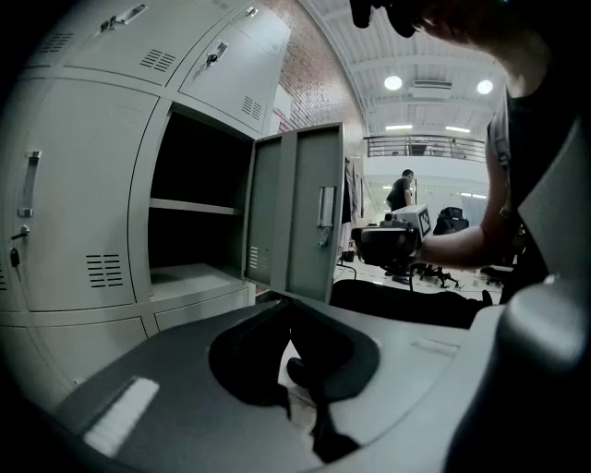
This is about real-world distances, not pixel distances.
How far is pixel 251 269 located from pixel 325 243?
23.9cm

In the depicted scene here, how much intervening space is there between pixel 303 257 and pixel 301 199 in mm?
144

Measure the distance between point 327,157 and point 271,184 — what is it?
0.532 ft

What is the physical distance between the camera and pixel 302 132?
0.320 meters

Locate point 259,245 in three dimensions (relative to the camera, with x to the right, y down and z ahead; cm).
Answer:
(-10.5, 2.8, 39.1)

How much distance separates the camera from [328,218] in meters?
0.305

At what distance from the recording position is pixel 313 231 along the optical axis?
1.071 feet

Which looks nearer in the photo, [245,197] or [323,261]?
[323,261]

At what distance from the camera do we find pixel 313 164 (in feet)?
1.052

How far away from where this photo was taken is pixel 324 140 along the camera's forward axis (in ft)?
0.998

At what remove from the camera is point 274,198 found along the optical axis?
0.365 meters

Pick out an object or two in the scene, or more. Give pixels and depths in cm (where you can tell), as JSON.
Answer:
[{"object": "door", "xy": [305, 213], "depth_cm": 33.5}, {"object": "person", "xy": [404, 189]}]

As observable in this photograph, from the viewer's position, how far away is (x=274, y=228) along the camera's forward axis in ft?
1.205

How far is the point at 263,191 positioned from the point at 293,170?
0.343 ft

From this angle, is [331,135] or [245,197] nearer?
[331,135]

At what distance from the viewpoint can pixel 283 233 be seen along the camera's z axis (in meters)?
0.357

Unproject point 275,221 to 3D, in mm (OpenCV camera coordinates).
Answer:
(-55, -38, 366)
